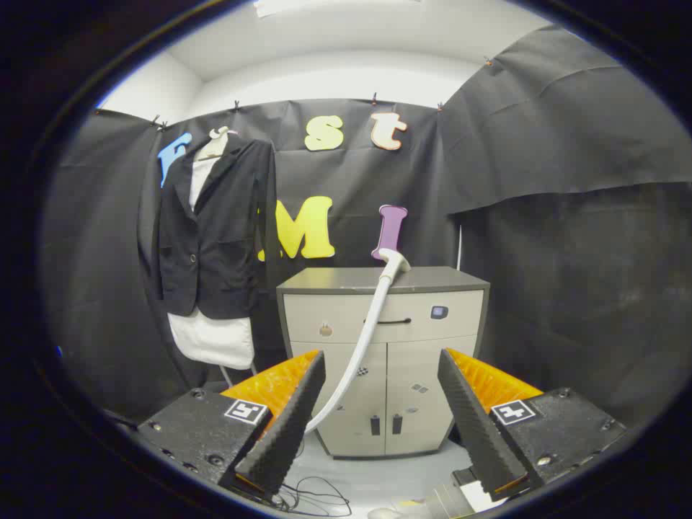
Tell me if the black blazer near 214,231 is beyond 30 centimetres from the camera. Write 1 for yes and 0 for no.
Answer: 1
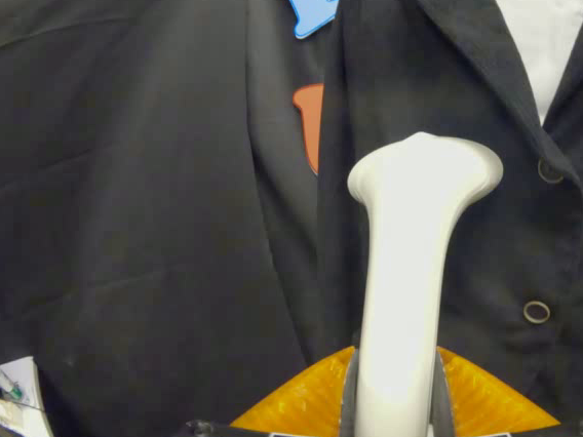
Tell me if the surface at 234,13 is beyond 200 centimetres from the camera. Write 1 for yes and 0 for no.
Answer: 0
